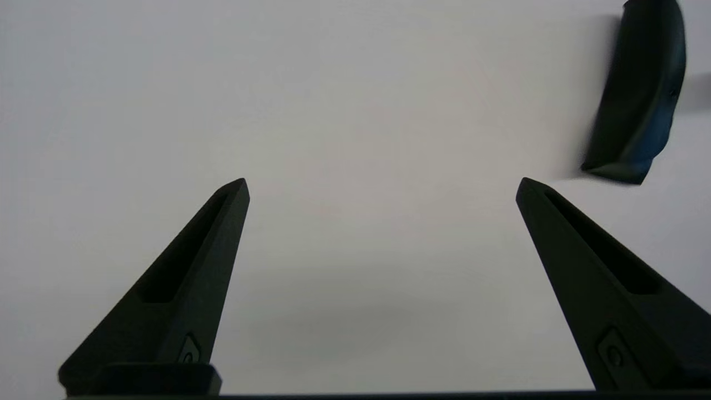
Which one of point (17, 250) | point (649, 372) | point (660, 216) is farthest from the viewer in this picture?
point (660, 216)

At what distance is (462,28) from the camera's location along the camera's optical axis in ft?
1.185

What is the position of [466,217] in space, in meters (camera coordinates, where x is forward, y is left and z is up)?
(0.347, -0.102, -0.012)

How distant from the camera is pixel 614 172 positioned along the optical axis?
33.6 centimetres

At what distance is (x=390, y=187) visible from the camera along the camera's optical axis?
1.128ft

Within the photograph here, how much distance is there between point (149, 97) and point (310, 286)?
0.765 feet

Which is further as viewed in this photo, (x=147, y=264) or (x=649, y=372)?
(x=147, y=264)

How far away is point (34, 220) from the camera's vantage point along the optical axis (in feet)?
1.047

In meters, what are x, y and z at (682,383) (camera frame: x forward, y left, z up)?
(0.061, -0.055, -0.031)

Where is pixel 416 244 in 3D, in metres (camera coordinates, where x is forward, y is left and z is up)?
(0.342, -0.053, -0.037)

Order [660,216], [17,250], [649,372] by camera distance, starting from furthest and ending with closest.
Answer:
[660,216] → [17,250] → [649,372]

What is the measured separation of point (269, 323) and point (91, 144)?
0.764 ft

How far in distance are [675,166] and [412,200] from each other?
0.278m

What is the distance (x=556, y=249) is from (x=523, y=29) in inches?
13.68

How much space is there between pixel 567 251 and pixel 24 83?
0.449 meters

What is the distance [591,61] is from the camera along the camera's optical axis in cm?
36.8

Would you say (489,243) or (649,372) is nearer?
(649,372)

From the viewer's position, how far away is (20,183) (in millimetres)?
320

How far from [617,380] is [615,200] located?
351 mm

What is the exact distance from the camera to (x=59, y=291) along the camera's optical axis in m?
0.316

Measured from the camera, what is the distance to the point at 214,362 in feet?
1.053

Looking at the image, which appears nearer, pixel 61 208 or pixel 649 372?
pixel 649 372

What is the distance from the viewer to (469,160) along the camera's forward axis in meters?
0.351
